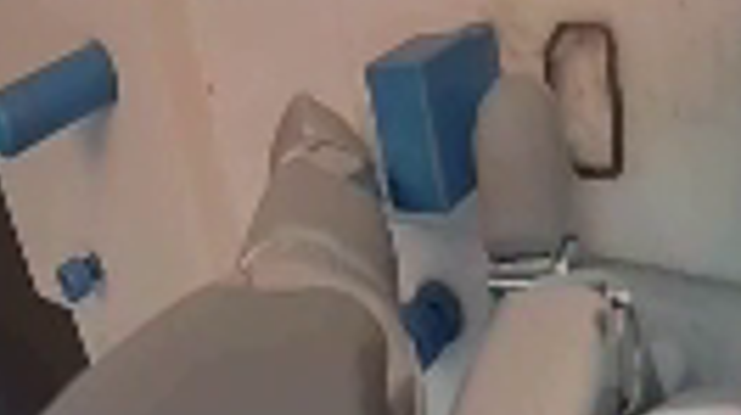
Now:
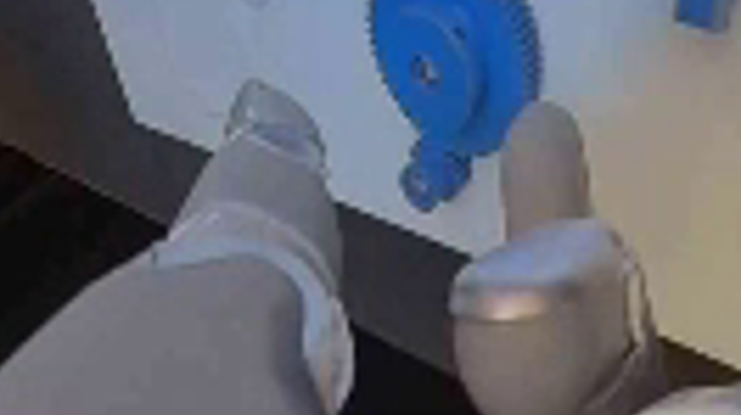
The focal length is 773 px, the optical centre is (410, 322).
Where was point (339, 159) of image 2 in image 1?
out of view
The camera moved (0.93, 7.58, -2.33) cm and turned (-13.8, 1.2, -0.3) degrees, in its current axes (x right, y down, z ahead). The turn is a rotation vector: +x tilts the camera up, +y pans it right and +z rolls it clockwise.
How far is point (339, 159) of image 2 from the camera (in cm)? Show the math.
In image 1: out of view, so can't triangulate
Estimated depth ~ 32.0 cm
